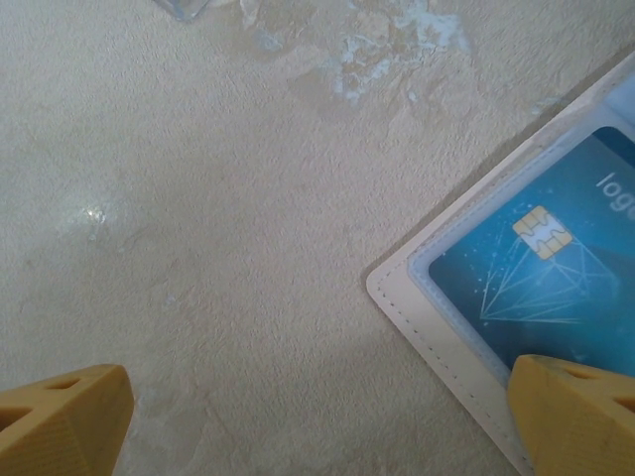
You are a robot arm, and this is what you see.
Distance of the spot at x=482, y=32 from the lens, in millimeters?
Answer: 113 mm
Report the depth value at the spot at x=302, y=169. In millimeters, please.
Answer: 117 mm
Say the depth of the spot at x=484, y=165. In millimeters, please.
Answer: 107 mm
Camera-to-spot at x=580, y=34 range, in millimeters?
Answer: 107 mm
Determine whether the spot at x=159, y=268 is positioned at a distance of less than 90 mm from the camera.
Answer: no
